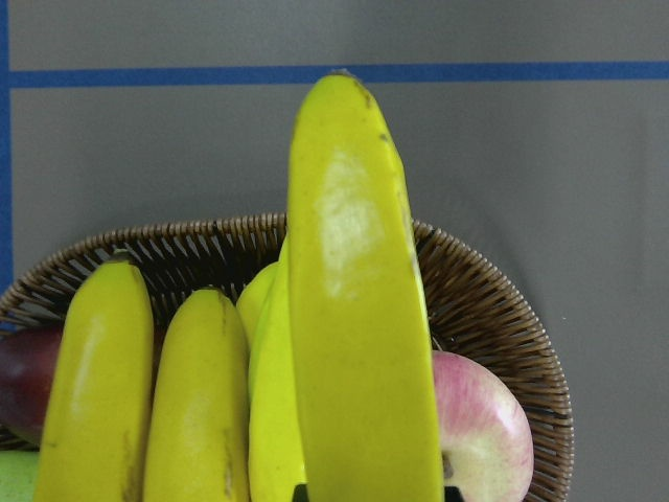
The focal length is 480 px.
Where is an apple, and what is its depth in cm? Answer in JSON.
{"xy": [484, 426], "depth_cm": 20.0}
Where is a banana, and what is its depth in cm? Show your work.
Pixel: (96, 423)
Opposite edges: (54, 374), (150, 384)
Size in pixels = sqrt((150 - 54)^2 + (384 - 374)^2) = 97 px
True size: about 3.6 cm
Distance = focal length * true size / size in pixels = 480 * 3.6 / 97 = 17.8 cm
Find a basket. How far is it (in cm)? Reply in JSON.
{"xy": [482, 319], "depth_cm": 25.2}
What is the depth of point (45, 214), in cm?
28.5
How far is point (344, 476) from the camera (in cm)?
10.1
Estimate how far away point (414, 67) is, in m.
0.276
